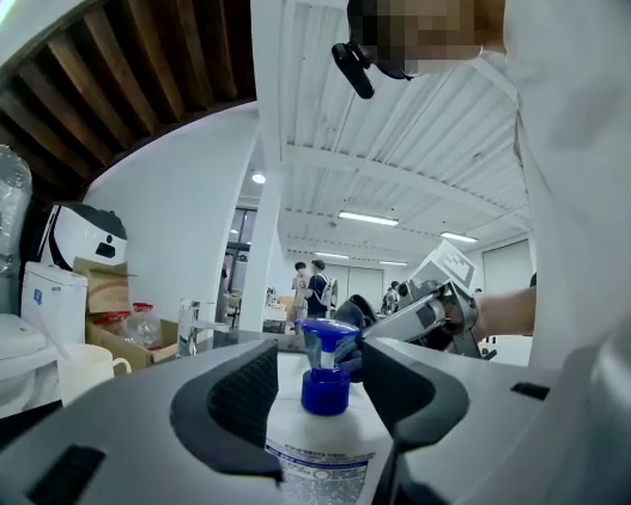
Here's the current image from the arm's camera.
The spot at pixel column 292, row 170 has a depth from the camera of 2.60 m.
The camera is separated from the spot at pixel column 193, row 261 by 1.12 m.
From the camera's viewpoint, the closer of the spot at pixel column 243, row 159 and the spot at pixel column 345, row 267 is the spot at pixel column 243, row 159.
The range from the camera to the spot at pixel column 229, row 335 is 0.78 m.
